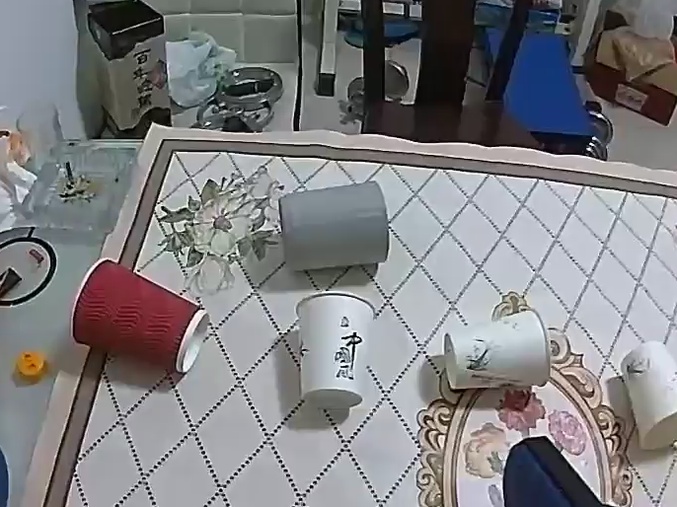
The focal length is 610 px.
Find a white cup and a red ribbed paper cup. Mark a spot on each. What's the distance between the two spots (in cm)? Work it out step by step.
White cup: pixel (332, 323), depth ~ 52.8 cm
Red ribbed paper cup: pixel (123, 313), depth ~ 53.9 cm
Difference across the image ~ 18.6 cm
Depth difference = 53.9 - 52.8 = 1.1 cm
Straight-line distance = sqrt(difference across the image**2 + depth difference**2) = sqrt(18.6**2 + 1.1**2) = 18.6 cm
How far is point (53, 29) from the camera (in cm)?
103.5
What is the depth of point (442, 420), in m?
0.528
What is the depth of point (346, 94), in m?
2.028
